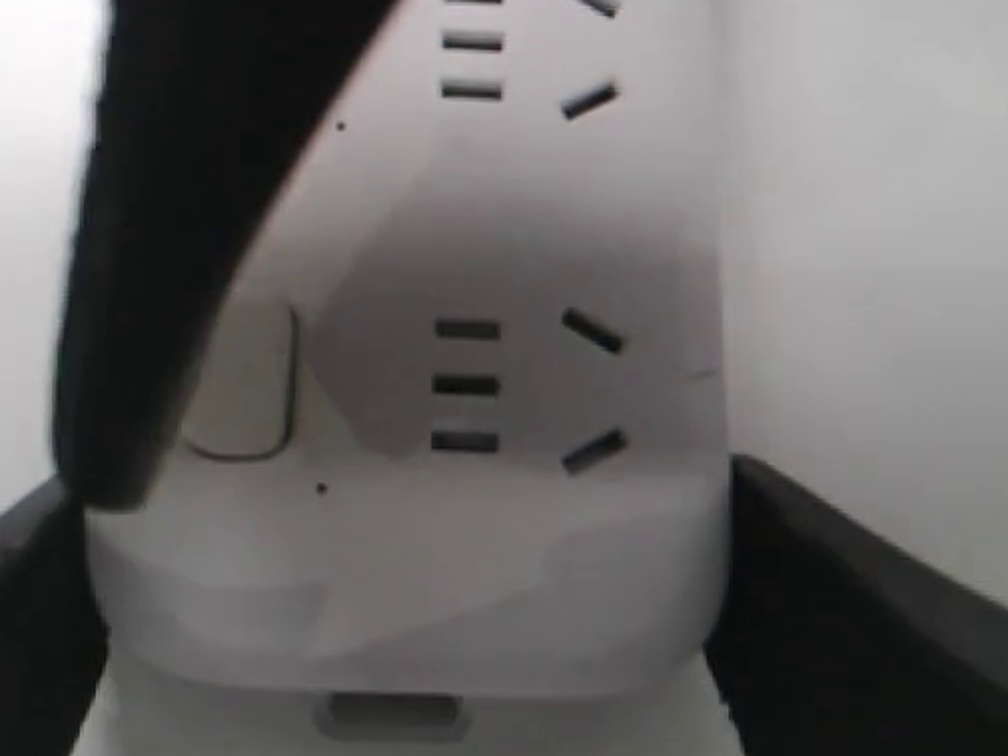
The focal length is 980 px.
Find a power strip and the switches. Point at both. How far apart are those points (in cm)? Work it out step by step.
Power strip: at (559, 276), depth ≈ 10.9 cm
Switches: at (242, 383), depth ≈ 10.4 cm
Gap across the image ≈ 3.6 cm
Depth gap = 10.9 − 10.4 = 0.5 cm
Straight-line distance = √(gap across the image² + depth gap²) = √(3.6² + 0.5²) = 3.6 cm
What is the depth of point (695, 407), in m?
0.106
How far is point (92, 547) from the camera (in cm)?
10.2
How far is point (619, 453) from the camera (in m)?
0.103
